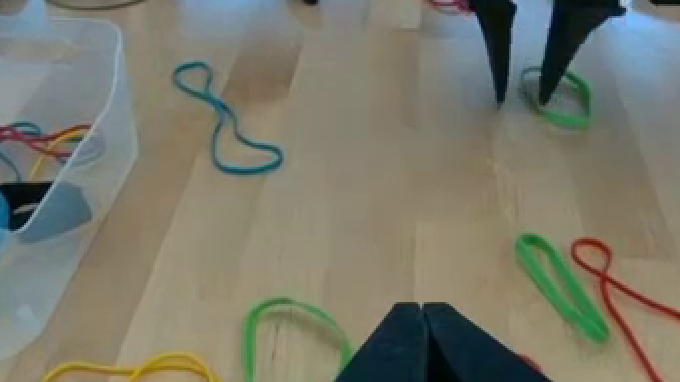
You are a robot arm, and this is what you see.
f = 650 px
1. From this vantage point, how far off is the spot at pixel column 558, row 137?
~42.6 cm
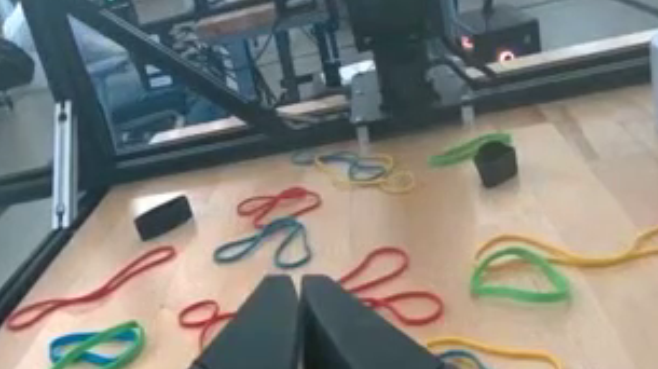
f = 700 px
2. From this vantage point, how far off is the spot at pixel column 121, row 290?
~53.9 cm
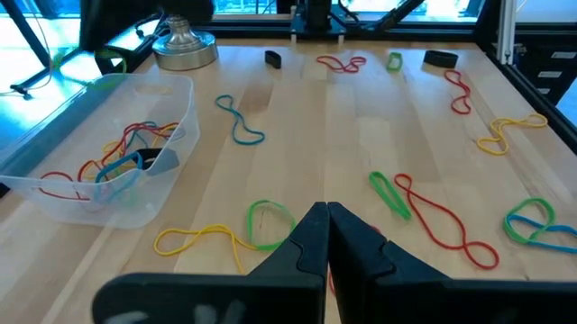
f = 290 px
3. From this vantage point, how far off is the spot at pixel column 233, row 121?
~44.6 cm
